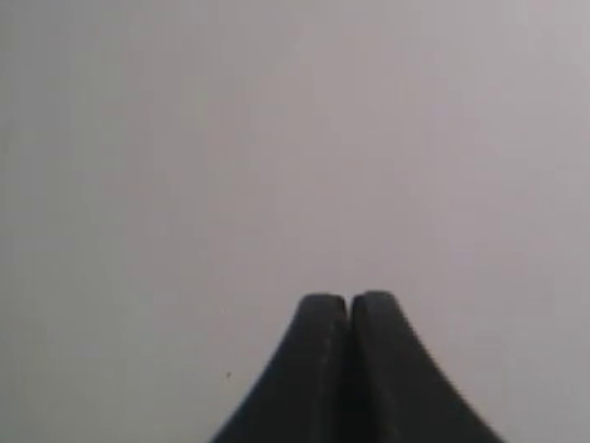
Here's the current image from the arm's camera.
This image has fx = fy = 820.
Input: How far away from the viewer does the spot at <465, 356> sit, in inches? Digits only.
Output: 19.8
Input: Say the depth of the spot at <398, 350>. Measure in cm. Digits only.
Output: 9.8
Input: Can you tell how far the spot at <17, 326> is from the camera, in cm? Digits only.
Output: 52.8
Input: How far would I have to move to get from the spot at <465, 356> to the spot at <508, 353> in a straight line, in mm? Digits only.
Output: 26
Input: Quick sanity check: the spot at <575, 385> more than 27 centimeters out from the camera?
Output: Yes
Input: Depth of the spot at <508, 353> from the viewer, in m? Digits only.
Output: 0.500
